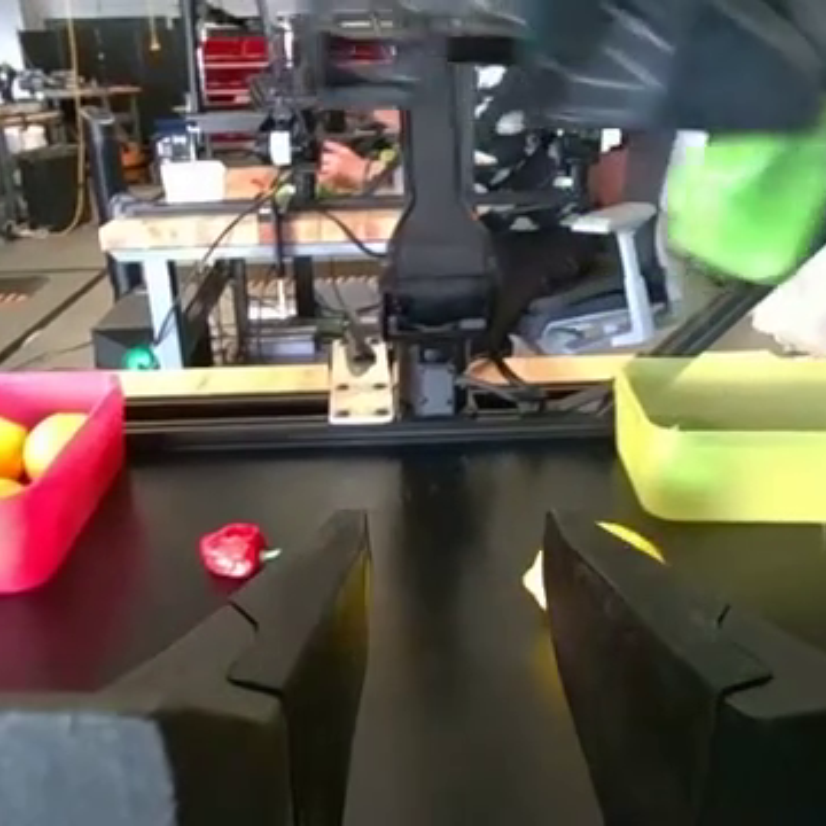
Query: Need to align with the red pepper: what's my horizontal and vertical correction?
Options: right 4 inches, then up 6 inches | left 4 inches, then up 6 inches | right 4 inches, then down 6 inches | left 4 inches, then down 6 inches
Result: left 4 inches, then down 6 inches
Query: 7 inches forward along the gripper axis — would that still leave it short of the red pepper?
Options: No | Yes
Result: Yes
